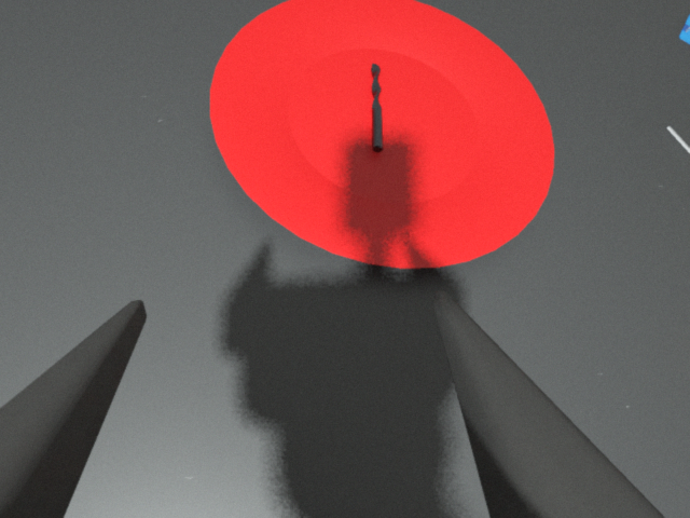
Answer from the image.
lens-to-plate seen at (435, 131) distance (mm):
357
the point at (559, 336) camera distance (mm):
307
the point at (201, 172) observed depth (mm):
314
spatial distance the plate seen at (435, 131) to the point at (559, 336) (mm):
159
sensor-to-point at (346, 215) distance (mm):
306
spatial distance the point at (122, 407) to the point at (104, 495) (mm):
39
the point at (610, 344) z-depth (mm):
311
